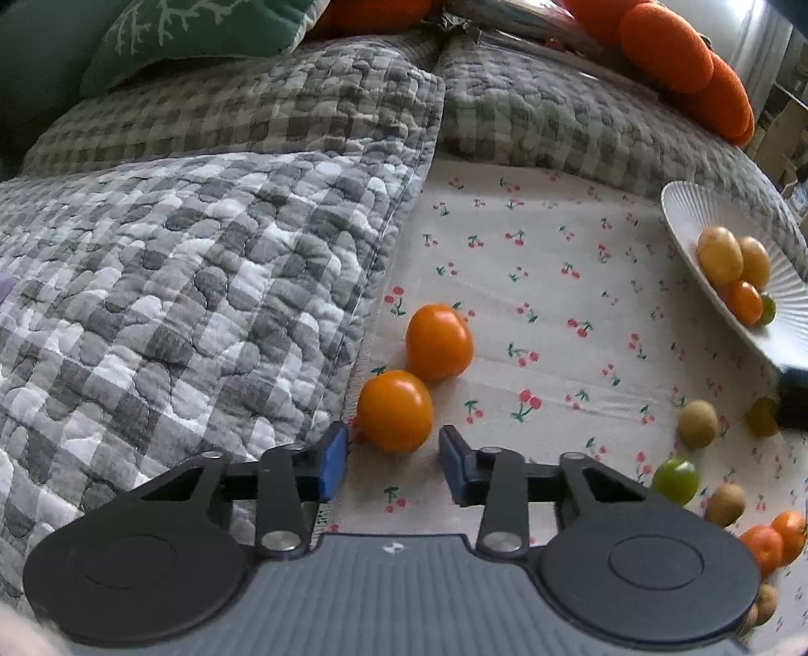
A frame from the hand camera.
How far should the jaws open to grab the orange tomato seen at [439, 335]?
a. 1.9 cm
b. 3.1 cm
b
Estimate, in the real 3D scene, the distance from the plate seen at [691, 208] to the cherry-print cloth seen at [596, 331].
a. 18.8 cm
b. 33.7 cm
a
